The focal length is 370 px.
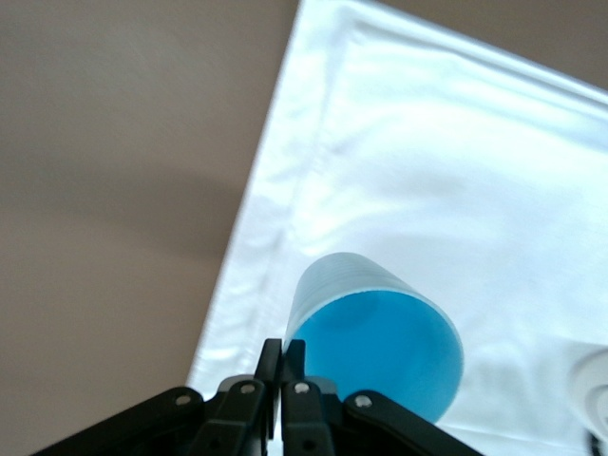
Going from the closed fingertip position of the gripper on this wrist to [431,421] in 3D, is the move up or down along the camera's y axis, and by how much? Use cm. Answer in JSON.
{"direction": "down", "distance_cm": 2.4}

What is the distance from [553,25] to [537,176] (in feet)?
0.397

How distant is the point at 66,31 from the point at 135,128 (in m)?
0.082

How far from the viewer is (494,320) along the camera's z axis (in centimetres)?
36.5

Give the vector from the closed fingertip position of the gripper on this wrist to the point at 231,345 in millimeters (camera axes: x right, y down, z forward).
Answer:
(-63, 48, 193)

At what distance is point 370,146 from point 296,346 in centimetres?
20.7

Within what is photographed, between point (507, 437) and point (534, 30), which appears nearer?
point (534, 30)

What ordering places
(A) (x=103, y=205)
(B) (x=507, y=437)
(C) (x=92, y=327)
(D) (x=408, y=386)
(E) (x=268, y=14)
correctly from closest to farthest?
(D) (x=408, y=386)
(E) (x=268, y=14)
(A) (x=103, y=205)
(C) (x=92, y=327)
(B) (x=507, y=437)

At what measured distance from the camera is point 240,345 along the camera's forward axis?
358 millimetres

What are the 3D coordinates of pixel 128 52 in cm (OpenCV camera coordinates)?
(-13.7, -13.8, 28.1)

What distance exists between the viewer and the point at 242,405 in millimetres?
109

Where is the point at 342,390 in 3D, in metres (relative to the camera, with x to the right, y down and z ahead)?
(0.019, 0.087, 0.201)

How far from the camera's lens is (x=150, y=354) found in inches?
14.06

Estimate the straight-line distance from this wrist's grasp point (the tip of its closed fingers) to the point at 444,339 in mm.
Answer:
80

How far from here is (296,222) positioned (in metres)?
0.326

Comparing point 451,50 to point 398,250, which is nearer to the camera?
point 451,50

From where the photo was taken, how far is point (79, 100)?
28.9 cm

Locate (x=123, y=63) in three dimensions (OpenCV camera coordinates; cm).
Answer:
(-14.2, -13.1, 28.3)

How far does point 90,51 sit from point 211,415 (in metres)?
0.292

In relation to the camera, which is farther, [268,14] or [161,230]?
[161,230]

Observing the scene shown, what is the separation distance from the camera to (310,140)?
307 mm

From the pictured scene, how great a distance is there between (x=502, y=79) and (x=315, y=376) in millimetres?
291

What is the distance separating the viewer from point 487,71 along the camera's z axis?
11.79 inches

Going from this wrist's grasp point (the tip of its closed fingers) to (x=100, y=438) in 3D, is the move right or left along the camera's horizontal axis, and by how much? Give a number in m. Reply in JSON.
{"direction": "left", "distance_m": 0.042}

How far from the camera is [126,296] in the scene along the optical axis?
1.111 feet

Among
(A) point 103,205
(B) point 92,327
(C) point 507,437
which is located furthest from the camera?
(C) point 507,437

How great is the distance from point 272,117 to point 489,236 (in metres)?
0.224
